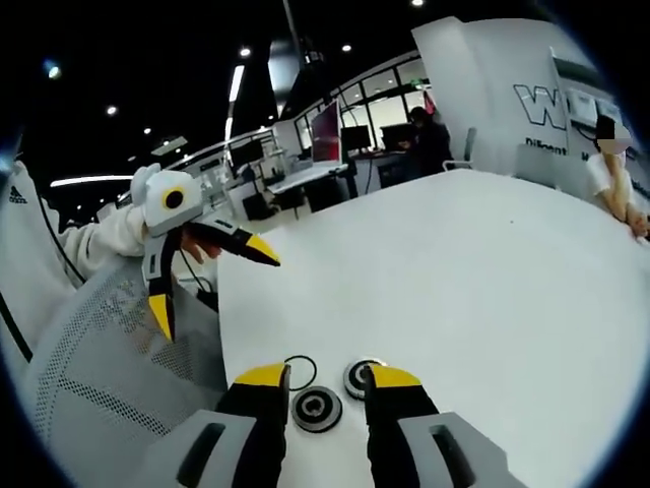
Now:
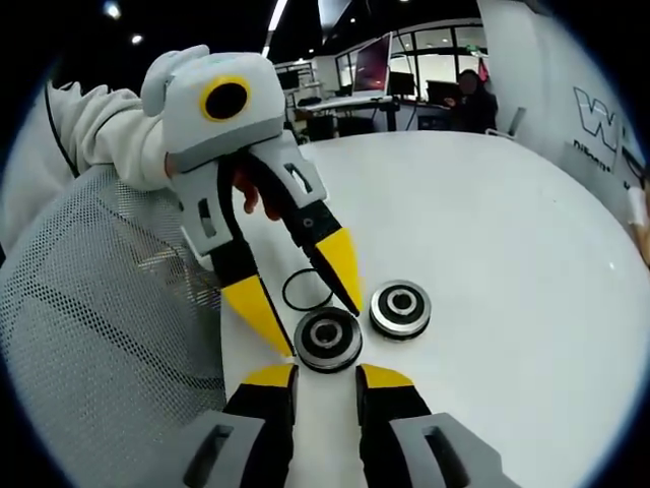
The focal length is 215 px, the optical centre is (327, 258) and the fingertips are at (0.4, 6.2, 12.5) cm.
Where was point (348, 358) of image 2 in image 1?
[331, 421]
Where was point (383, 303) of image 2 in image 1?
[353, 377]
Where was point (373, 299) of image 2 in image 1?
[345, 375]
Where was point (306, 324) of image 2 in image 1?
[297, 401]
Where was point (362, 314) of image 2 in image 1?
[339, 385]
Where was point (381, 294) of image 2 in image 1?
[351, 370]
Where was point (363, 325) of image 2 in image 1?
[341, 394]
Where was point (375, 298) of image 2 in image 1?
[346, 374]
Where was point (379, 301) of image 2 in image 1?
[349, 376]
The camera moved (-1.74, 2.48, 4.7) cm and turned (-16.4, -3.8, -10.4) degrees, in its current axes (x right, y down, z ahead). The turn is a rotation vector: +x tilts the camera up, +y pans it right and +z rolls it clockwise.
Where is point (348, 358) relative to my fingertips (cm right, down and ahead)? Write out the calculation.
Match in image 1: (331, 421)
Lens distortion: too large to triangulate
Estimated depth ≈ 11.6 cm
Right of the camera ≈ 1.2 cm
Down from the camera ≈ 5.9 cm
Offset = (right, down, depth) − fingertips = (1.2, 5.9, 11.6) − (0.4, 6.2, 12.5) = (0.8, -0.3, -0.9) cm
Between the fingers? yes
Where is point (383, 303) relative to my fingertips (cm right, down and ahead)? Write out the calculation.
Match in image 1: (353, 377)
Lens distortion: large, but it mostly cancels out here
Without the rotation = (353, 377) rotated by (16.4, 3.8, 10.4) degrees = (349, 310)
Parallax in x = 349 − 383 = -34 px
Pixels from centre = 349 − 327 = 22 px
Depth = (focal length × move right − pixels from centre × move ahead) ÷ parallax = (215 × (-1.74) − 22 × 4.7) ÷ (-34) = (-374.1 − 103.4) ÷ (-34) = -477.5 ÷ (-34) = 14.0 cm
Right of the camera ≈ 3.8 cm
Down from the camera ≈ 3.0 cm
Offset = (right, down, depth) − fingertips = (3.8, 3.0, 14.0) − (0.4, 6.2, 12.5) = (3.4, -3.2, 1.5) cm
Between the fingers? no
